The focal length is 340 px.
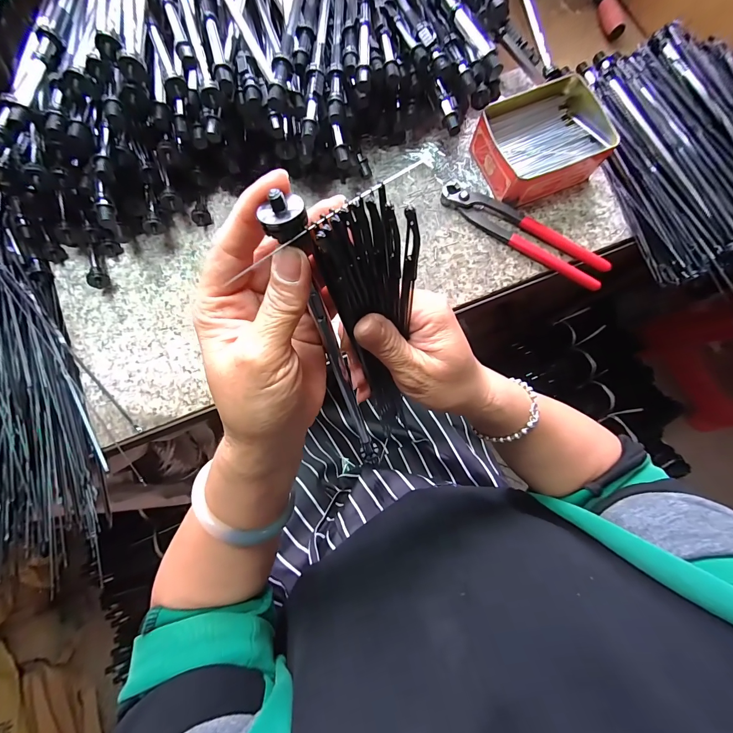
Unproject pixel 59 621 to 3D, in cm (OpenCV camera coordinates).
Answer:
(-89.0, 74.0, 97.5)

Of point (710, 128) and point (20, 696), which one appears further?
point (20, 696)

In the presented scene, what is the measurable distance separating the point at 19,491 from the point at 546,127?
26.36 inches

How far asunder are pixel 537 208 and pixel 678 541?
34.0cm

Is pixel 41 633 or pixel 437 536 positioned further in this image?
pixel 41 633

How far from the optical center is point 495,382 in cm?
23.6

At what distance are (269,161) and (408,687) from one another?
0.459 meters

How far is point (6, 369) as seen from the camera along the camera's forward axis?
1.117 ft

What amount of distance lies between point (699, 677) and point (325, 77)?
483mm

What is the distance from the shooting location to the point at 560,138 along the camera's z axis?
0.373 meters

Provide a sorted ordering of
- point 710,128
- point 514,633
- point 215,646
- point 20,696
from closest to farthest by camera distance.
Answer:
1. point 514,633
2. point 215,646
3. point 710,128
4. point 20,696

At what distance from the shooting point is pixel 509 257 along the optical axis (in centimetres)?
37.4

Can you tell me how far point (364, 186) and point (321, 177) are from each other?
0.167ft

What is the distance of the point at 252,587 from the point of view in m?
0.257

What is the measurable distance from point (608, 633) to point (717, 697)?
1.61 inches

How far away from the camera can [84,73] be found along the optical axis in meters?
0.271

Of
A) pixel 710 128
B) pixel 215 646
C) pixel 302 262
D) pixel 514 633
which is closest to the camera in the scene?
pixel 302 262

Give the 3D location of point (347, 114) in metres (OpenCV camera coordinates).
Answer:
(-0.018, -0.244, 0.325)

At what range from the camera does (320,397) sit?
20.4 centimetres

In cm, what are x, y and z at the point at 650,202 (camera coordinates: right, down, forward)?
(31.3, -18.0, 36.9)

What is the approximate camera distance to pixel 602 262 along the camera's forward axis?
0.359 meters

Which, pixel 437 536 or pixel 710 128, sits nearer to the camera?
pixel 437 536

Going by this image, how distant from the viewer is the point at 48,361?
357 millimetres
